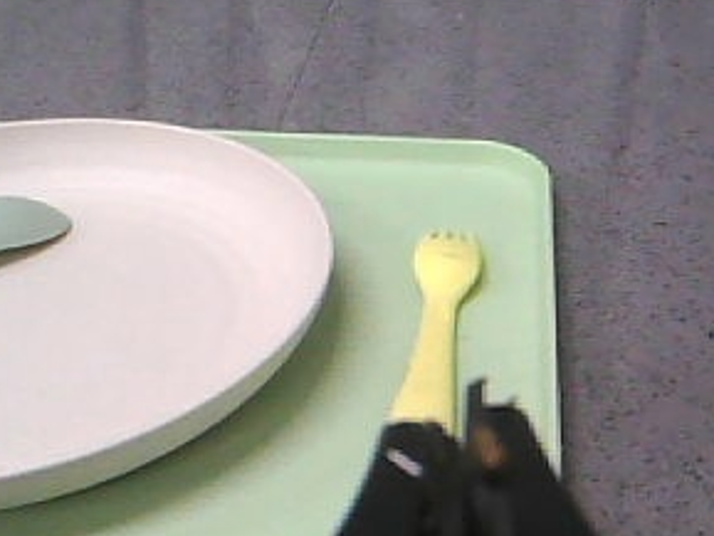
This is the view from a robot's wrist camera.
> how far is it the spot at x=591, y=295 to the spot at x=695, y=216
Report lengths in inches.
around 3.1 inches
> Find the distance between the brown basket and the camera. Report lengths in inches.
can't see any brown basket
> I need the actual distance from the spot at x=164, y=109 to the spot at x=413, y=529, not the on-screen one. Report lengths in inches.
around 20.8 inches
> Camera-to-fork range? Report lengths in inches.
around 17.2 inches
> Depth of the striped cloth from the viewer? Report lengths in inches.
no striped cloth in this image
